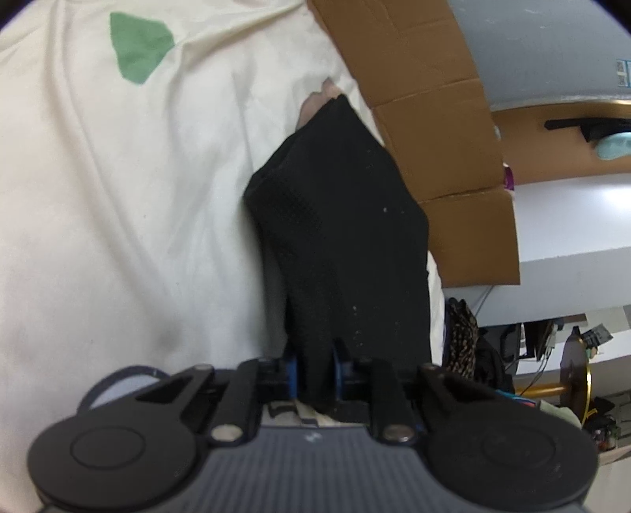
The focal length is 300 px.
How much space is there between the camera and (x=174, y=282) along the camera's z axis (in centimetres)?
10.4

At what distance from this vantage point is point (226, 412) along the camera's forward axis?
6.9cm

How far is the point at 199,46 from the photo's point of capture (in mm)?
119

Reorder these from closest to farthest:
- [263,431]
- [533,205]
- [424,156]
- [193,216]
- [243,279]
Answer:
[263,431] < [193,216] < [243,279] < [424,156] < [533,205]

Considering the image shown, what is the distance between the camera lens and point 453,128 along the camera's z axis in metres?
0.456

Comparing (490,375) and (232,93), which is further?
(490,375)

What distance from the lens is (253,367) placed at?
0.098 metres

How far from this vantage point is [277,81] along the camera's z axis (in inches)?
7.27

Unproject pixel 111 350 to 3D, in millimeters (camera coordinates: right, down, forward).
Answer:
(-67, 22, 78)

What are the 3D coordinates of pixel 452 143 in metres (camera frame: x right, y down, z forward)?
(0.269, -0.270, 0.473)

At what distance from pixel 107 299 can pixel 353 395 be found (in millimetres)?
93

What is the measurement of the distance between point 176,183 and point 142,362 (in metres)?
0.073

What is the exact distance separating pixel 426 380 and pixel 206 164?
0.422 ft

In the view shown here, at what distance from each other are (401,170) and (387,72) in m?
0.208

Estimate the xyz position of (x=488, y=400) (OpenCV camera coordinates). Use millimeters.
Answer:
(51, 34, 69)

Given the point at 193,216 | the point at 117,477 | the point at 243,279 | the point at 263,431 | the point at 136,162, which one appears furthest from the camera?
the point at 243,279

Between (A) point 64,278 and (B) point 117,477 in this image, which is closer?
(B) point 117,477

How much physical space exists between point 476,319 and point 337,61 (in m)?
0.656

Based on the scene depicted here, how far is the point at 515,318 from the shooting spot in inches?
26.73

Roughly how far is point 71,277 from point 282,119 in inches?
6.76

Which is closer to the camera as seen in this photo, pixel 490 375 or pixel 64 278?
pixel 64 278

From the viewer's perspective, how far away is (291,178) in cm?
15.0

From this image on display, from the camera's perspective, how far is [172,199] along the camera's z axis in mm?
106
